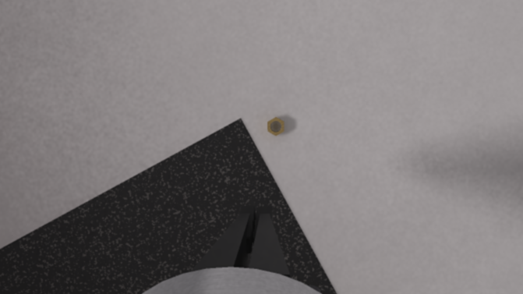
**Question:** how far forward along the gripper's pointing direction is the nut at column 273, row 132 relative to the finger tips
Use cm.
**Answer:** 6.2 cm

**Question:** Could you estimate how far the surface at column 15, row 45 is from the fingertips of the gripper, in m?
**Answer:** 0.176 m

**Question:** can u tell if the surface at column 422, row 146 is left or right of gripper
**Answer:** Right

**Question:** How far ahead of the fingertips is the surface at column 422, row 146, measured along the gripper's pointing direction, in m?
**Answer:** 0.064 m

